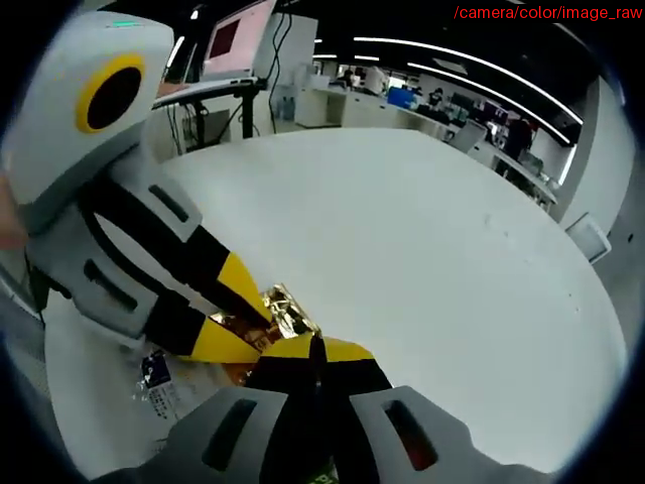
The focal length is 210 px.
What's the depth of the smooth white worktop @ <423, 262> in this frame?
18.6cm
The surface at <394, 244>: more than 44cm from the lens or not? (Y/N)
N
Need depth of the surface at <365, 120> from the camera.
227.9cm
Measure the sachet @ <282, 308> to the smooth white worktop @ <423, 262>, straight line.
13.6cm
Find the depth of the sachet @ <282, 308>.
13.7cm
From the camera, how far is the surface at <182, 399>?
8.0cm
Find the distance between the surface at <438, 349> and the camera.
12.2cm
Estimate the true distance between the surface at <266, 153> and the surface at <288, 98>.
358.0cm
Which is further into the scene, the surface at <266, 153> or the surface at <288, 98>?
The surface at <288, 98>
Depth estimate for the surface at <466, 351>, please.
11.9cm
